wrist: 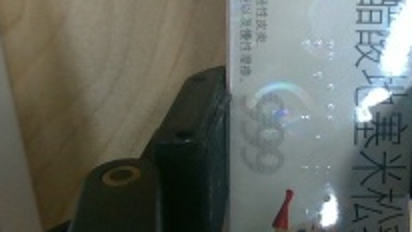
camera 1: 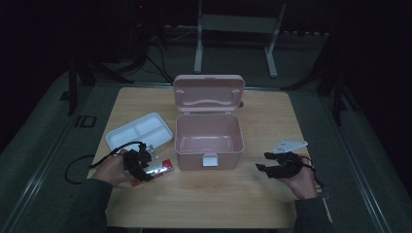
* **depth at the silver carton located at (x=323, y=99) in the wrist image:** 8.7 cm.
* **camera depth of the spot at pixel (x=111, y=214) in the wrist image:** 6.6 cm.
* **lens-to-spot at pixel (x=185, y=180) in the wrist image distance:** 7.7 cm.
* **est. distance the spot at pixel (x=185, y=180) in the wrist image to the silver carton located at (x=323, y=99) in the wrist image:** 3.3 cm.
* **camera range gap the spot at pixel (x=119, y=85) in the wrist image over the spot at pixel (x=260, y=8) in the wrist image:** 3.4 cm.
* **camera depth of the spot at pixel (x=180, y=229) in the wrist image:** 8.0 cm.
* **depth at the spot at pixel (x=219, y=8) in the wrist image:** 11.4 cm.
